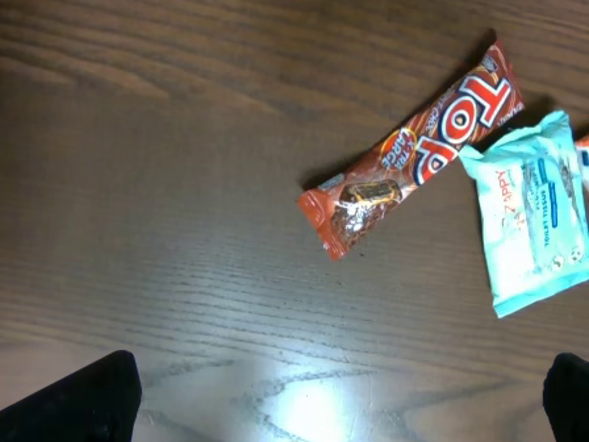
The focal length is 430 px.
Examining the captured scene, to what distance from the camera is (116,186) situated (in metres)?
0.304

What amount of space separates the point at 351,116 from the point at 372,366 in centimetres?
18.6

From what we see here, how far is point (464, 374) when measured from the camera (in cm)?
32.0

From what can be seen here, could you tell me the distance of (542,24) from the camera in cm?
28.6

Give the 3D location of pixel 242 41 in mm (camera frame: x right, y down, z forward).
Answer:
(-34, -120, 291)

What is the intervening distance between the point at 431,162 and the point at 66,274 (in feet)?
0.856

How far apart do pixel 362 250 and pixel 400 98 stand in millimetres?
111

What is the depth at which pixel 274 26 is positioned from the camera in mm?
289

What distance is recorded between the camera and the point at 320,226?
290mm

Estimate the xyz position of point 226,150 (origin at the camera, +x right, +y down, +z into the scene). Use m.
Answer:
(-0.045, -0.048, 0.300)

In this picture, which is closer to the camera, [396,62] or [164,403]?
[396,62]

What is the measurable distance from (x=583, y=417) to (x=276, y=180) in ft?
0.806

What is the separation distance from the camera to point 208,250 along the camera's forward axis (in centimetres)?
30.9

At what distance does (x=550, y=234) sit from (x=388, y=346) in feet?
0.462

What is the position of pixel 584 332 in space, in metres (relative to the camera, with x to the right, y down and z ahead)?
(0.231, 0.089, 0.315)

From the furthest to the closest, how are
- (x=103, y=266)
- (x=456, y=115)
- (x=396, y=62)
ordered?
1. (x=103, y=266)
2. (x=396, y=62)
3. (x=456, y=115)

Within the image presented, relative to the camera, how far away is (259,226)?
307 mm

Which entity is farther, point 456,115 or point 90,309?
point 90,309

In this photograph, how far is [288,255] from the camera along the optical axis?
0.309m

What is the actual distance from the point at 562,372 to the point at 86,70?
313 mm

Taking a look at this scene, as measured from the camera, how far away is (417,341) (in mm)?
317

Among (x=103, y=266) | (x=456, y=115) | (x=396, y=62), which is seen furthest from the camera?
(x=103, y=266)

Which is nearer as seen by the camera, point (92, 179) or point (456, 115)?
point (456, 115)
